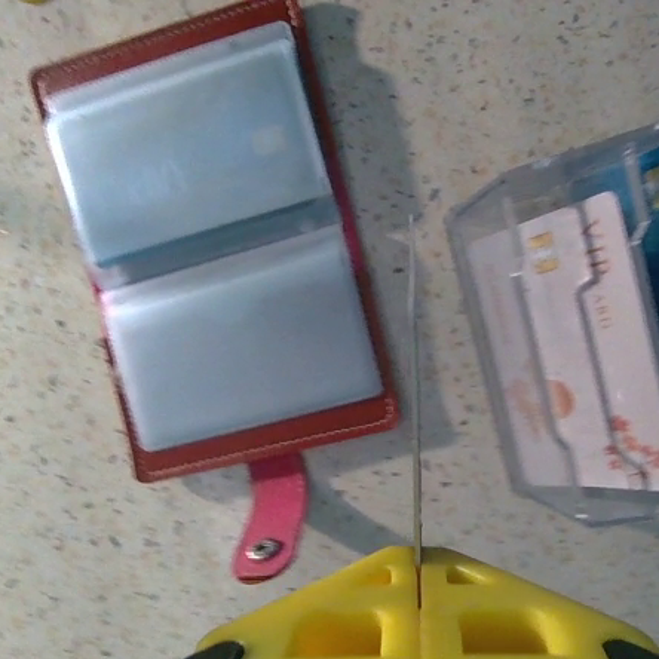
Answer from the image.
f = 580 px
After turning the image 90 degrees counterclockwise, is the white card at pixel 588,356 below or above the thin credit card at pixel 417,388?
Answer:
above
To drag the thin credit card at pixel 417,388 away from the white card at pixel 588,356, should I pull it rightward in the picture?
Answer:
no
